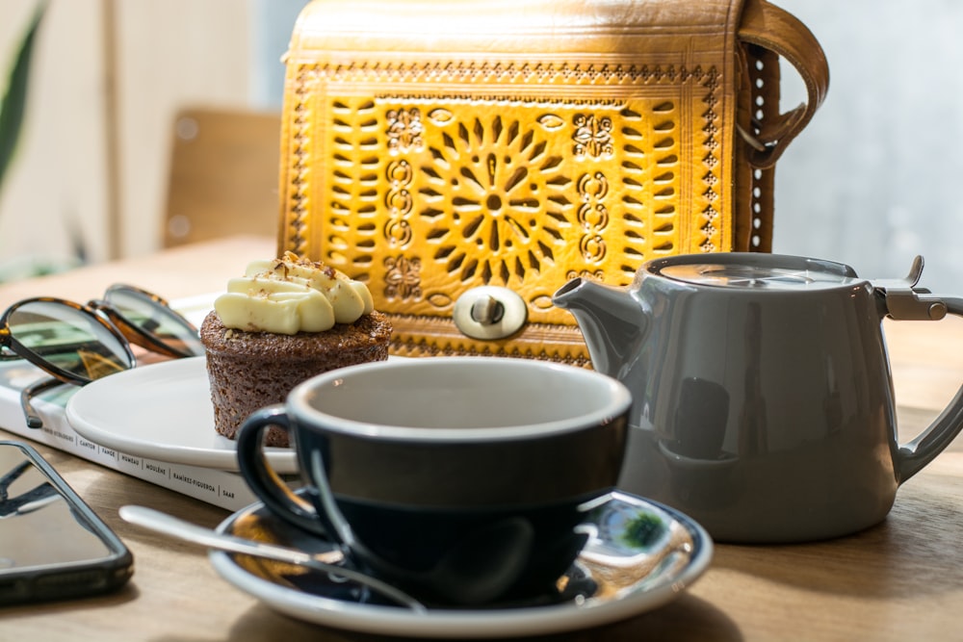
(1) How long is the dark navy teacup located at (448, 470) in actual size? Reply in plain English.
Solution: 10.7 cm or so.
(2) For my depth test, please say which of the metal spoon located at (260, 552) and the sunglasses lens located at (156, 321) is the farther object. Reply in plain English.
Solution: Probably the sunglasses lens.
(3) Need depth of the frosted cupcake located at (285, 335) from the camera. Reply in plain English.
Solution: 60.3 cm or so.
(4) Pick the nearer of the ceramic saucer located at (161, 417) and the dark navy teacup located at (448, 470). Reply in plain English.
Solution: Closer: the dark navy teacup
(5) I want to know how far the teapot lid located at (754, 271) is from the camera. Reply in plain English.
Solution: Maybe 55.1 cm.
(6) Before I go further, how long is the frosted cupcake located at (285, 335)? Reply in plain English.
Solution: close to 6.9 cm
